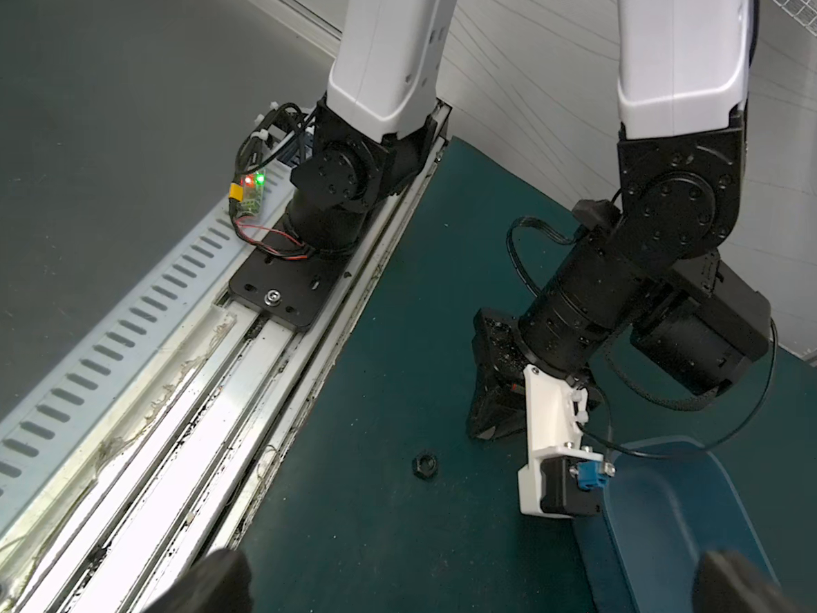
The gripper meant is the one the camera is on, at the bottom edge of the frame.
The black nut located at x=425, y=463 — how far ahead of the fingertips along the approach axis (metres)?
0.236 metres in the pointing direction.
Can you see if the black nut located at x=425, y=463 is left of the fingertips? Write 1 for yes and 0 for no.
1
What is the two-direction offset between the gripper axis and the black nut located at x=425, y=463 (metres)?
It's 0.034 metres left and 0.192 metres down.
